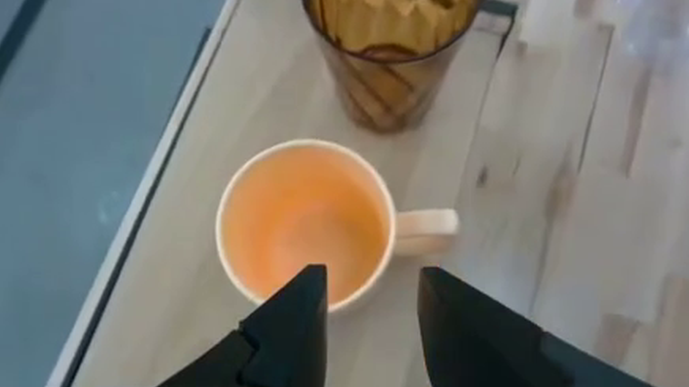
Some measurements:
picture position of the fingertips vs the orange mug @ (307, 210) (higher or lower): lower
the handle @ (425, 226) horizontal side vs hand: right
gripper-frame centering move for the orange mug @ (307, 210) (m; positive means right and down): [-0.022, 0.053]
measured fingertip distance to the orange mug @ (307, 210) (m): 0.189
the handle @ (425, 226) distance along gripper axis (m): 0.143
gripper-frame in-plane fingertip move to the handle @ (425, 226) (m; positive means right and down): [0.039, 0.047]
